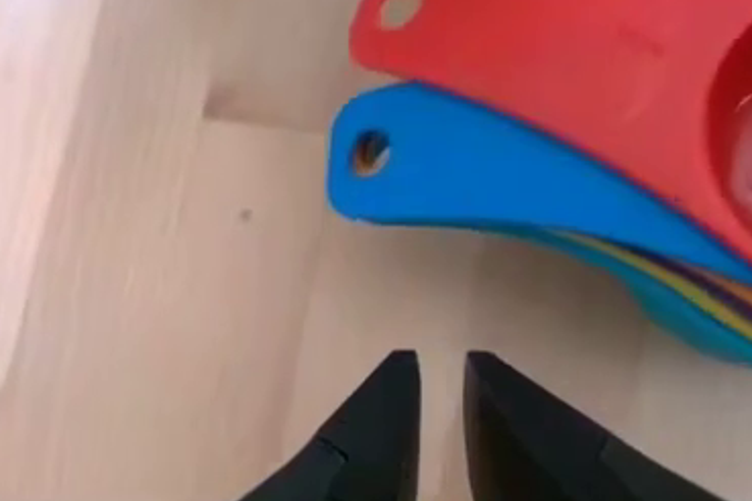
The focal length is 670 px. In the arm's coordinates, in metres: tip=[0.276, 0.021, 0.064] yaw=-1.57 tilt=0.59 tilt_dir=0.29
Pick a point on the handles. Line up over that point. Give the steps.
Handles: pixel (402, 141)
Where the gripper would land: (468, 397)
Error right in the picture ≈ -0.008 m
Error up in the picture ≈ 0.047 m
Picture right, in the arm's axes = (cos(yaw), sin(yaw)) = (cos(-1.57), sin(-1.57)) = (0.001, -1.000)
Picture up, in the arm's axes = (-sin(yaw), cos(yaw)) = (1.000, 0.001)
Move = error right * picture right + error up * picture up = -0.008 * (0.001, -1.000) + 0.047 * (1.000, 0.001) = (0.047, 0.008) m
Goal = tip + move = (0.276, 0.021) + (0.047, 0.008) = (0.323, 0.029) m
Distance to move = sqrt(0.047^2 + 0.008^2) = 0.048 m
Already lined up (within 0.02 m)? 0.048 >= 0.02, so no
